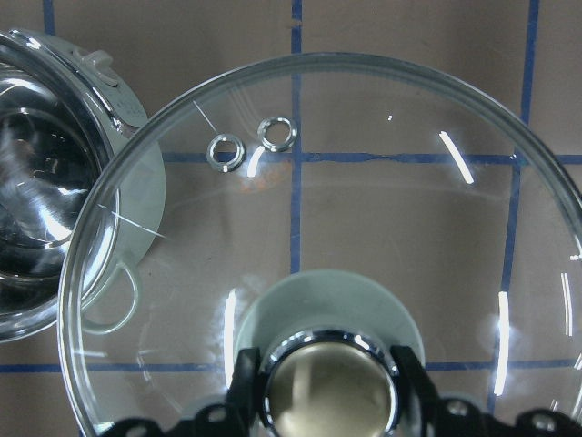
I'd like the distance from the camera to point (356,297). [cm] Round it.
roughly 16 cm
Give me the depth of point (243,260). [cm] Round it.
roughly 45 cm
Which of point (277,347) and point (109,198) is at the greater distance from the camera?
point (109,198)
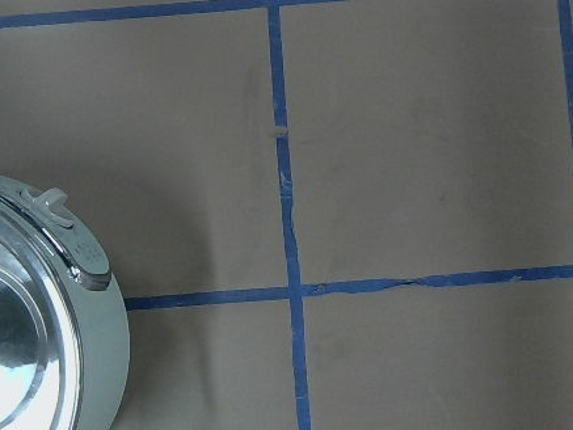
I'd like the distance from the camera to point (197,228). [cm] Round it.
roughly 48 cm
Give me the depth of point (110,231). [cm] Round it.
roughly 48 cm
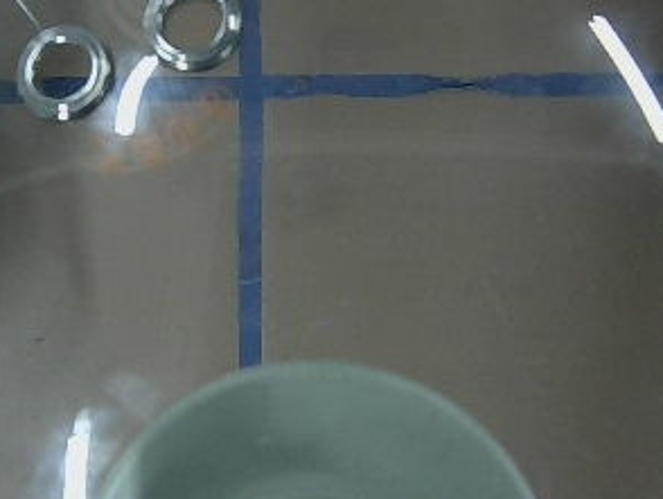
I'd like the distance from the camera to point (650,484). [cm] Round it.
roughly 49 cm
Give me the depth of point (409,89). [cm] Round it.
roughly 44 cm
